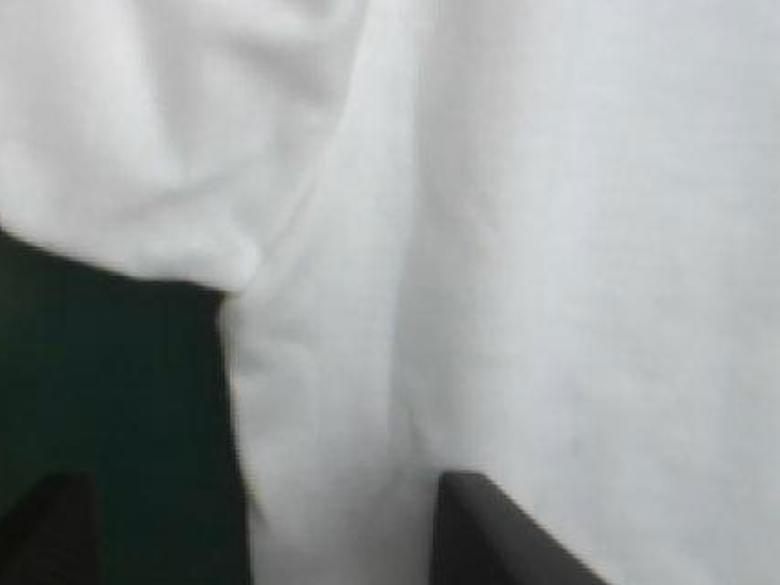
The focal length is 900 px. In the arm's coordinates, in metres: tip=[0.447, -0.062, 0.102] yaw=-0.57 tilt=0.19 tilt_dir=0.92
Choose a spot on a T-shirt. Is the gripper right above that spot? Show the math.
T-shirt: at (503, 169)
Where the gripper would land: (272, 507)
Gap right in the image ≈ 0.032 m
Gap up in the image ≈ 0.047 m
Image right, in the arm's axes = (cos(yaw), sin(yaw)) = (cos(-0.57), sin(-0.57)) = (0.842, -0.540)
Image up, in the arm's axes = (-sin(yaw), cos(yaw)) = (0.540, 0.842)
Move = gap right * image right + gap up * image up = 0.032 * (0.842, -0.540) + 0.047 * (0.540, 0.842) = (0.052, 0.022) m
Target = tip + move = (0.447, -0.062) + (0.052, 0.022) = (0.499, -0.040) m
Distance to move = sqrt(0.052^2 + 0.022^2) = 0.056 m
Lined up (within 0.02 m)? 0.056 >= 0.02, so no
